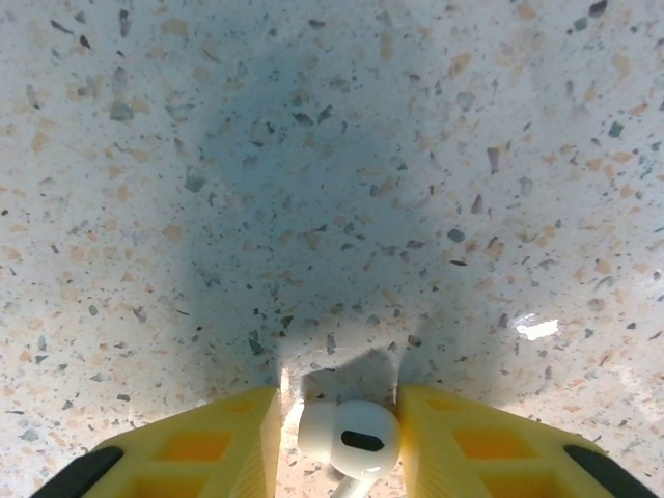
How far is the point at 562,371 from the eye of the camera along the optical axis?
0.09 meters

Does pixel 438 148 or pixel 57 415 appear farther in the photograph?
pixel 57 415

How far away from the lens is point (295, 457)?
9.9cm

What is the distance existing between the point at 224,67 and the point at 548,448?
8.1 cm

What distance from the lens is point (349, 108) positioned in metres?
0.07

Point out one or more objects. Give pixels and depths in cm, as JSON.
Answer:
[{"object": "speckled table", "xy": [312, 156], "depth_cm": 7.4}]

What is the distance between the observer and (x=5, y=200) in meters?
0.08

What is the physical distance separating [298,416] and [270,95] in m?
0.07

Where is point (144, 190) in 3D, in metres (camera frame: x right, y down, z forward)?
(-0.036, -0.012, 0.077)

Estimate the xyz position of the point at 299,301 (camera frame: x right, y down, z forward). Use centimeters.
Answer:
(-0.7, 1.0, 8.4)

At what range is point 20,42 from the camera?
6.8 cm

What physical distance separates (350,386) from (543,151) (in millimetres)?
62

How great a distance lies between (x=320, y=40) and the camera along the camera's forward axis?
68 mm

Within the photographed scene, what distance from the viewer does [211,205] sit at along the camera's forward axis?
77 mm

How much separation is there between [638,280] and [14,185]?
12.4cm

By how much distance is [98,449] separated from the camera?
0.06 meters

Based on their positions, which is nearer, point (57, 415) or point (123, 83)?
point (123, 83)
